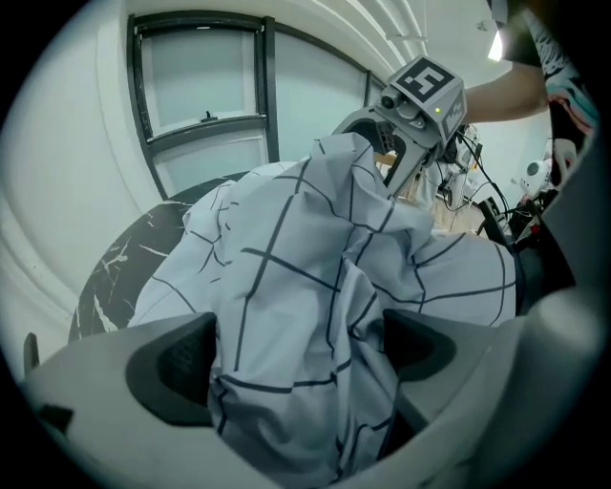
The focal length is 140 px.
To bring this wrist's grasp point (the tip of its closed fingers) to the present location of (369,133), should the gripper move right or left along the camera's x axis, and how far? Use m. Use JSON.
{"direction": "right", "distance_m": 0.085}

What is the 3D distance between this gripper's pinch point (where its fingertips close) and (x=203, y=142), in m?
1.158

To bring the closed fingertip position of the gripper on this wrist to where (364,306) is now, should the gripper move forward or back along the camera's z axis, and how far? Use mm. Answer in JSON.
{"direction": "back", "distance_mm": 44}

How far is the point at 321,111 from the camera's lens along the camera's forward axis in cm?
120.2

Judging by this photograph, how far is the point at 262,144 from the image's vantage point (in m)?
1.040

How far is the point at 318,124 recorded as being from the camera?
1.280 m

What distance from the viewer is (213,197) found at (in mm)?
219

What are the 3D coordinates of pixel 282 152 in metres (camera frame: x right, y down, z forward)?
(-0.196, -0.811, 1.187)

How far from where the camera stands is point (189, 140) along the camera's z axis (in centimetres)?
65.0

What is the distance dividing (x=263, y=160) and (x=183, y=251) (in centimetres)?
126.0

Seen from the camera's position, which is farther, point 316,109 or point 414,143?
point 316,109

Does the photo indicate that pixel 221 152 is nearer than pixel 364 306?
No

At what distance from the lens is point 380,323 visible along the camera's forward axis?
2.68 inches

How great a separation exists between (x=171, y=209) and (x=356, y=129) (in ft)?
1.421

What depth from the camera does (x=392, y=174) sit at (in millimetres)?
136

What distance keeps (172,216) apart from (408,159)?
0.441 meters

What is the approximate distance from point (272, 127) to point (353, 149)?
1.219 m

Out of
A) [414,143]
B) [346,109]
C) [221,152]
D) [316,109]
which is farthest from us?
[346,109]

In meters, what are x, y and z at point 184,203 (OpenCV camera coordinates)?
(-0.305, -0.096, 0.303)

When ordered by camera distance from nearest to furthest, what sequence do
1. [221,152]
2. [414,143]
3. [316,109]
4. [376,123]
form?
[414,143] < [376,123] < [221,152] < [316,109]

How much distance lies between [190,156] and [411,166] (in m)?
1.155

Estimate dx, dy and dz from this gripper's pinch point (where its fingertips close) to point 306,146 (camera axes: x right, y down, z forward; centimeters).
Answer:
(2.6, -103.5, 123.1)

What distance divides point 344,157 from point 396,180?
89 millimetres

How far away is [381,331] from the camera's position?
6.9 cm

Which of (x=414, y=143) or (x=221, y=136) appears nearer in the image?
(x=414, y=143)

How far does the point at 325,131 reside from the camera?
4.564 feet

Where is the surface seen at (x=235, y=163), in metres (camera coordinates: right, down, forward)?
(-0.534, -0.606, 0.990)
